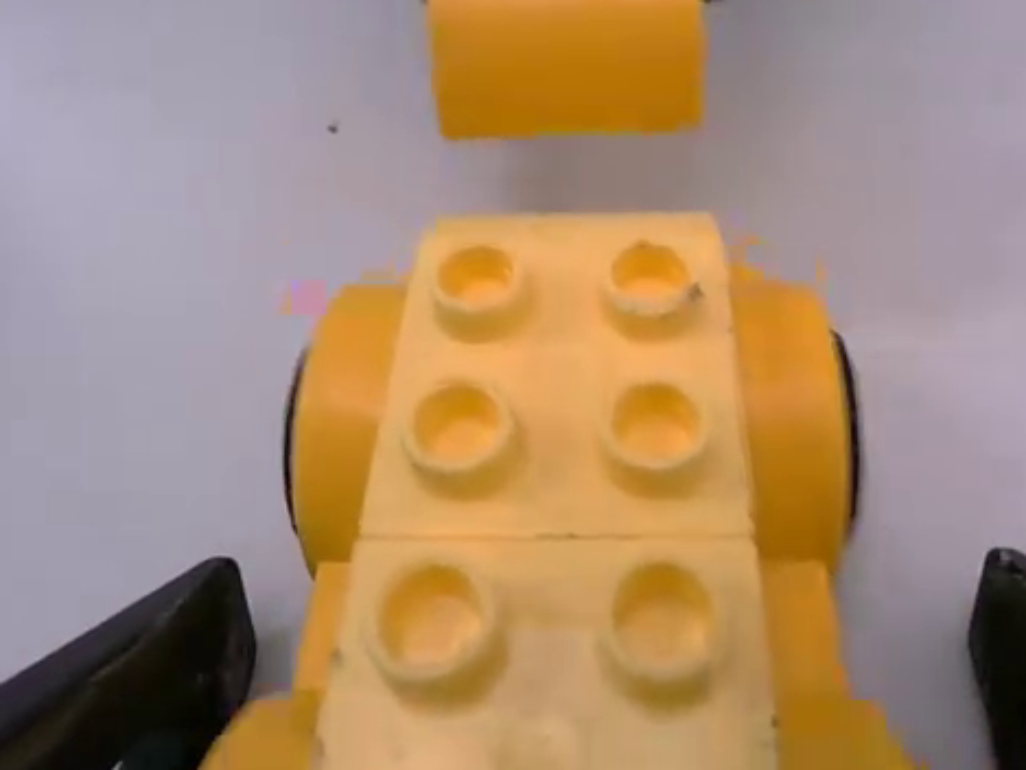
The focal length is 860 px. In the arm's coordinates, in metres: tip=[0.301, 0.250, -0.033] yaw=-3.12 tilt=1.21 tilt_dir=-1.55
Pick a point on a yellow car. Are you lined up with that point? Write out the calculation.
Yellow car: pixel (550, 499)
Going straight down, the gripper lands at: (614, 604)
Gap right in the image ≈ -0.005 m
Gap up in the image ≈ -0.005 m, ignoring height (the point only appears above the landing spot because of the viewpoint)
Image right, in the arm's axes = (cos(yaw), sin(yaw)) = (cos(-3.12), sin(-3.12)) = (-1.000, -0.022)
Image up, in the arm's axes = (-sin(yaw), cos(yaw)) = (0.022, -1.000)
Move = gap right × image right + gap up × image up = -0.005 × (-1.000, -0.022) + (-0.005) × (0.022, -1.000) = (0.005, 0.005) m
New position = tip + move = (0.301, 0.250) + (0.005, 0.005) = (0.306, 0.255) m
Distance to move = √(0.005² + 0.005²) = 0.007 m
Lined up (within 0.02 m)? 0.007 < 0.02, so yes
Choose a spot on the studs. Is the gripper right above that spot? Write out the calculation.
Studs: pixel (657, 427)
Going straight down, the gripper lands at: (614, 604)
Gap right in the image ≈ 0.004 m
Gap up in the image ≈ 0.003 m
Image right, in the arm's axes = (cos(yaw), sin(yaw)) = (cos(-3.12), sin(-3.12)) = (-1.000, -0.022)
Image up, in the arm's axes = (-sin(yaw), cos(yaw)) = (0.022, -1.000)
Move = gap right × image right + gap up × image up = 0.004 × (-1.000, -0.022) + 0.003 × (0.022, -1.000) = (-0.004, -0.003) m
New position = tip + move = (0.301, 0.250) + (-0.004, -0.003) = (0.297, 0.247) m
Distance to move = √((-0.004)² + (-0.003)²) = 0.005 m
Lined up (within 0.02 m)? 0.005 < 0.02, so yes
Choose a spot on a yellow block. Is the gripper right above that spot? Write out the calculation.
Yellow block: pixel (567, 27)
Going straight down, the gripper lands at: (614, 604)
Gap right in the image ≈ -0.006 m
Gap up in the image ≈ 0.052 m
Image right, in the arm's axes = (cos(yaw), sin(yaw)) = (cos(-3.12), sin(-3.12)) = (-1.000, -0.022)
Image up, in the arm's axes = (-sin(yaw), cos(yaw)) = (0.022, -1.000)
Move = gap right × image right + gap up × image up = -0.006 × (-1.000, -0.022) + 0.052 × (0.022, -1.000) = (0.007, -0.052) m
New position = tip + move = (0.301, 0.250) + (0.007, -0.052) = (0.308, 0.198) m
Distance to move = √(0.007² + (-0.052)²) = 0.052 m
Lined up (within 0.02 m)? 0.052 ≥ 0.02, so no
